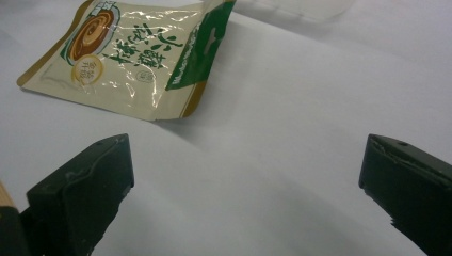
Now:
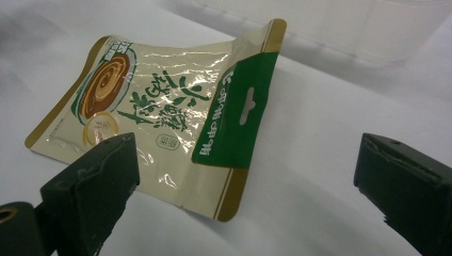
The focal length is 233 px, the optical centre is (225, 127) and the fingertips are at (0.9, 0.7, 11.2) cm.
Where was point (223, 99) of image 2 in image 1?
[193, 42]
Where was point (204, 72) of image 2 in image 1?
[178, 25]
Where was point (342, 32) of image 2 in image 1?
out of view
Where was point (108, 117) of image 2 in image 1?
[94, 59]
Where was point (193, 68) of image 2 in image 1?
[169, 22]
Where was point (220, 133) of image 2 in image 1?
[188, 66]
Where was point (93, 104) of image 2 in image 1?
[80, 48]
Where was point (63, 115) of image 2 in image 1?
[53, 60]
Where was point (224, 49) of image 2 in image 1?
[195, 9]
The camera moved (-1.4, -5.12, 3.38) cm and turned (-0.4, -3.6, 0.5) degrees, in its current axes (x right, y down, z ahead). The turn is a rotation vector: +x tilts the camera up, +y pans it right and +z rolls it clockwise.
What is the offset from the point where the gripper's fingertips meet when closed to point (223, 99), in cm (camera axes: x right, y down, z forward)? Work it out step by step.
Same point in image 1: (193, 42)
Lens distortion: small
Corrected for the turn = (193, 42) rotated by (0.4, 3.6, -0.5) degrees = (207, 41)
Shift in y = 41 - 99 = -58 px
Pixels from centre = 41 - 127 = -86 px
Depth = (focal length * move down - pixels from centre * move ahead) / shift = (233 * (-5.12) - (-86) * 3.38) / (-58) = (-1192.96 - (-290.68)) / (-58) = -902.28 / (-58) = 15.6 cm
Right of the camera = (x - centre x) * depth / focal length = (223 - 225) * 15.6 / 233 = -0.1 cm
Down from the camera = (y - centre y) * depth / focal length = (99 - 127) * 15.6 / 233 = -1.9 cm
Offset = (right, down, depth) - fingertips = (-0.1, -1.9, 15.6) - (0.9, 0.7, 11.2) = (-1.0, -2.6, 4.4) cm
Between the fingers? no
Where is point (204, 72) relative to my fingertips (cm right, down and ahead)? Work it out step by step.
Same point in image 1: (178, 25)
Lens distortion: small
Corrected for the turn = (178, 25) rotated by (0.4, 3.6, -0.5) degrees = (192, 25)
Shift in y = 25 - 72 = -47 px
Pixels from centre = 25 - 127 = -102 px
Depth = (focal length * move down - pixels from centre * move ahead) / shift = (233 * (-5.12) - (-102) * 3.38) / (-47) = (-1192.96 - (-344.76)) / (-47) = -848.2 / (-47) = 18.0 cm
Right of the camera = (x - centre x) * depth / focal length = (204 - 225) * 18.0 / 233 = -1.6 cm
Down from the camera = (y - centre y) * depth / focal length = (72 - 127) * 18.0 / 233 = -4.2 cm
Offset = (right, down, depth) - fingertips = (-1.6, -4.2, 18.0) - (0.9, 0.7, 11.2) = (-2.5, -4.9, 6.8) cm
Between the fingers? no
